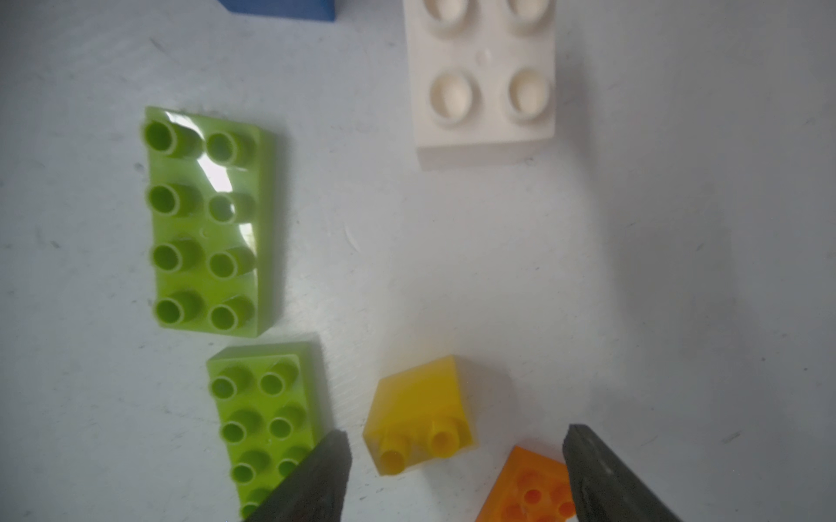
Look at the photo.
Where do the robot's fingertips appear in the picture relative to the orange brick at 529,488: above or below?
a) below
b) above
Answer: b)
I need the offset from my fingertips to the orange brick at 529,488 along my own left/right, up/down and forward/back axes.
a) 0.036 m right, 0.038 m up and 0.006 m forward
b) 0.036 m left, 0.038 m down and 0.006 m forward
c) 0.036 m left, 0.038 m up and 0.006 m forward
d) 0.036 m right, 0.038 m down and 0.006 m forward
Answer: d)
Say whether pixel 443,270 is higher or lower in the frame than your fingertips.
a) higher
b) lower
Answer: a)
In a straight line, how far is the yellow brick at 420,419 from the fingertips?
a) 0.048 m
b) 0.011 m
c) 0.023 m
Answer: b)
